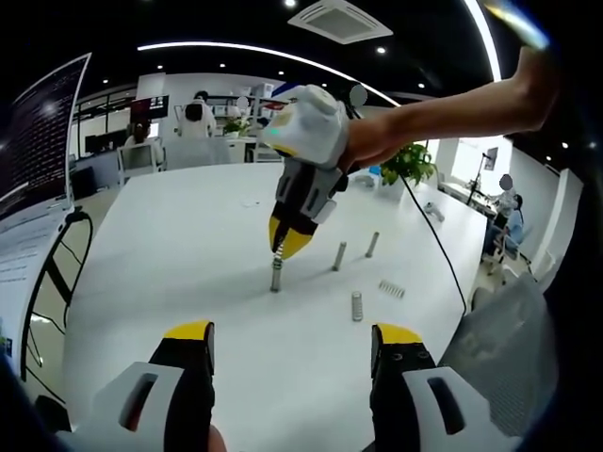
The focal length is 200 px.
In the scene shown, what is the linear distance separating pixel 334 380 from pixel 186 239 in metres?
0.38

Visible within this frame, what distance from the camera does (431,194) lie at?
127.7cm

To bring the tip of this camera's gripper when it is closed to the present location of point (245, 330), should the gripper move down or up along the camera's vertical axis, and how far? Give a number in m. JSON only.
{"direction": "down", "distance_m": 0.065}

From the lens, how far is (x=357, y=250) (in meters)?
0.44

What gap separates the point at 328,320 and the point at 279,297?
0.268ft

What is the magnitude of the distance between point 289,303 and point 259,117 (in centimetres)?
564.7

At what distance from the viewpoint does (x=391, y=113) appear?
188 mm

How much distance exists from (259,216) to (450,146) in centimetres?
574.2

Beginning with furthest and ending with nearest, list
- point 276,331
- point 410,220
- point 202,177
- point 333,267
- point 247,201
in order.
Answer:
1. point 202,177
2. point 410,220
3. point 247,201
4. point 333,267
5. point 276,331

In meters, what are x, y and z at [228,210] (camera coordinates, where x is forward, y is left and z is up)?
(0.525, 0.188, 0.068)

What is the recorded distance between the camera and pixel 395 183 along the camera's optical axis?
82.2 centimetres

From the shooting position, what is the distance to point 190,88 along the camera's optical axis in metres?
3.70

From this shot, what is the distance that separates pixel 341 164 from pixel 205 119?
2364mm

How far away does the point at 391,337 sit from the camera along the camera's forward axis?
0.278ft

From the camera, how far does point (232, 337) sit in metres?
0.22

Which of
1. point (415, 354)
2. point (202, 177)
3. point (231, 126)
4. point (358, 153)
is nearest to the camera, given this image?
point (415, 354)

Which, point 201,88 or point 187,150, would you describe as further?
point 201,88

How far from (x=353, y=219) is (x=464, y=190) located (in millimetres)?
3903

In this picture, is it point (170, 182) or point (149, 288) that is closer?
point (149, 288)

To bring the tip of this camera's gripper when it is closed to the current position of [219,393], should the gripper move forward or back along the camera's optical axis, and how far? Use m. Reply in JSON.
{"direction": "forward", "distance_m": 0.034}

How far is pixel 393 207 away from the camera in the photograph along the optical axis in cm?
76.3

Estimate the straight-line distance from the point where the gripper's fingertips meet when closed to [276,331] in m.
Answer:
0.14

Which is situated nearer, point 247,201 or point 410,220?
point 247,201

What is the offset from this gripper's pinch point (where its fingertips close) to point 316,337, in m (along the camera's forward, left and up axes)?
(0.120, -0.022, -0.076)

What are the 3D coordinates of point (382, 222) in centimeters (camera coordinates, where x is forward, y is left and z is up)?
(59.8, -27.4, 4.0)

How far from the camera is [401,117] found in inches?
7.16

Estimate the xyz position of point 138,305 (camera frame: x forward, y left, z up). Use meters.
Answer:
(0.215, 0.236, -0.106)
